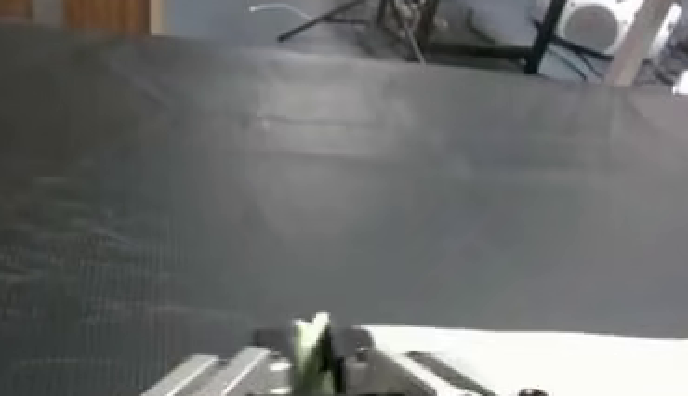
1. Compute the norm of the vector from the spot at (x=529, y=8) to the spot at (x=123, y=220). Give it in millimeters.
The distance is about 3203 millimeters.
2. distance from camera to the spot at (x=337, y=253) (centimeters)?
Around 27.0 centimeters.
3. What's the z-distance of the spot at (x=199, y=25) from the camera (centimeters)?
Approximately 230.4 centimeters.
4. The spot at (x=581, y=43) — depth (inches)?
I'd say 108.8 inches.
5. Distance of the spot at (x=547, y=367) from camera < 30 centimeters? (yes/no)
yes
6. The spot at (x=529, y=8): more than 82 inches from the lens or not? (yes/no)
yes
